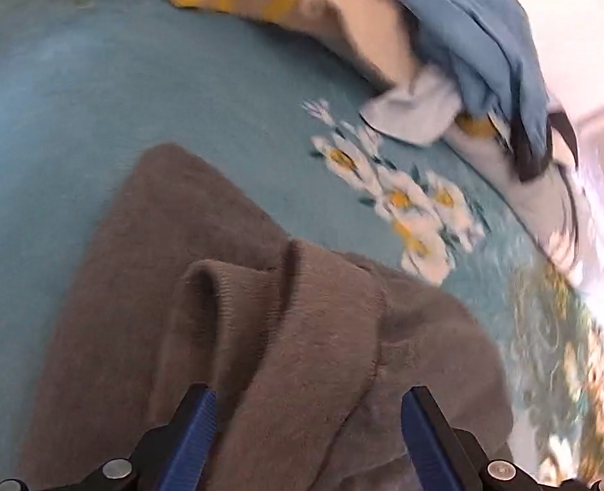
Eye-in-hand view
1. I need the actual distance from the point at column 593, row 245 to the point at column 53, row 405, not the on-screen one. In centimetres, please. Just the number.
76.0
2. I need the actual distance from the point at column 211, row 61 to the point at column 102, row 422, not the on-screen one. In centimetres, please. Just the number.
25.4
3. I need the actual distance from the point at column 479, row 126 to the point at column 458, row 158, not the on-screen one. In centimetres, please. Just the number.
5.1
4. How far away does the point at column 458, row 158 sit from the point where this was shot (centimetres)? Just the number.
44.7
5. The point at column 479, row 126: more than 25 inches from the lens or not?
No
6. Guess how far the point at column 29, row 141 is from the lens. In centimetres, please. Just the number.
17.3
